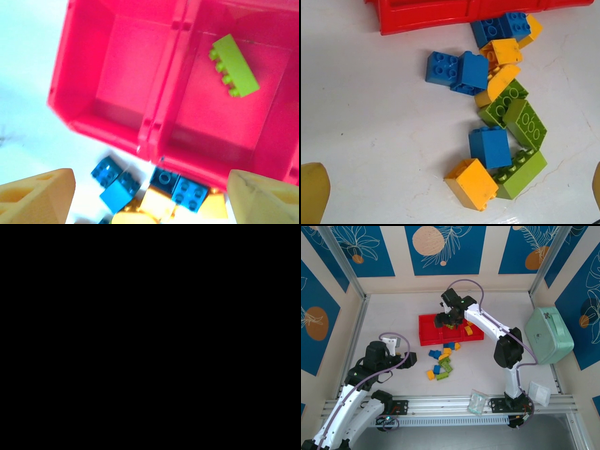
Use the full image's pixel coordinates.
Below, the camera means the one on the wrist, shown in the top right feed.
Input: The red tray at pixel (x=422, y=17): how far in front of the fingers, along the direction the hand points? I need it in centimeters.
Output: 21.7 cm
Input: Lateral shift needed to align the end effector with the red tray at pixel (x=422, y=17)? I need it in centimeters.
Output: Left 3.9 cm
